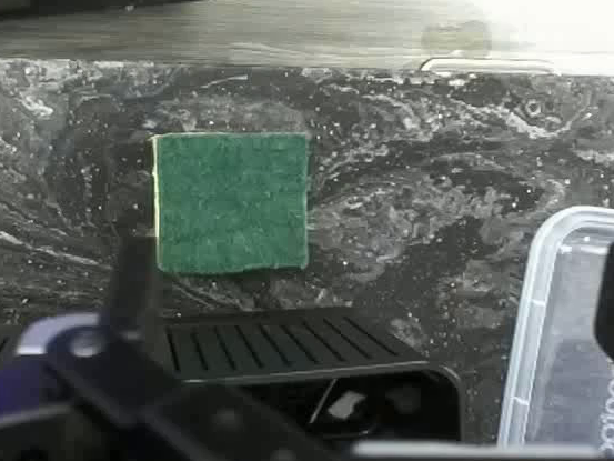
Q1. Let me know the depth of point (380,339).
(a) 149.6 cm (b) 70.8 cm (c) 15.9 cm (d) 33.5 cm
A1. (d) 33.5 cm

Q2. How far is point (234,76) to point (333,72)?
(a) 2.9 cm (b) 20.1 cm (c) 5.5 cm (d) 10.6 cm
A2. (c) 5.5 cm

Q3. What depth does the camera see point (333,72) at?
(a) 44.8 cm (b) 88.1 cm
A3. (a) 44.8 cm

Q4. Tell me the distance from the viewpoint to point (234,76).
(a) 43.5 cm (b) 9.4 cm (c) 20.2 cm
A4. (a) 43.5 cm

